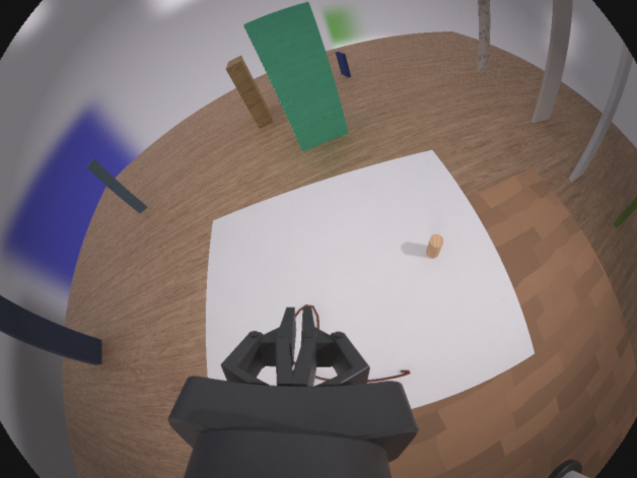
Estimate the true distance between the spot at pixel (x=566, y=284) and the spot at pixel (x=339, y=247). Report lengths in inches. Answer in a sentence. -> Between the spot at pixel (x=566, y=284) and the spot at pixel (x=339, y=247), the distance is 17.1 inches.
What depth does the camera see the cylinder seen at (x=434, y=246) at? Report lengths in inches. Answer in a sentence. -> From where the picture was taken, the cylinder seen at (x=434, y=246) is about 11.7 inches away.
How much distance lies between the spot at pixel (x=436, y=223) and the cylinder seen at (x=434, y=246), point to point? Report lengths in inches. Answer in a sentence. -> Measured in 3D, the distance from the spot at pixel (x=436, y=223) to the cylinder seen at (x=434, y=246) is 3.0 inches.
Say the depth of the spot at pixel (x=211, y=328). Report lengths in inches. Answer in a sentence. -> In this image, the depth of the spot at pixel (x=211, y=328) is roughly 14.8 inches.
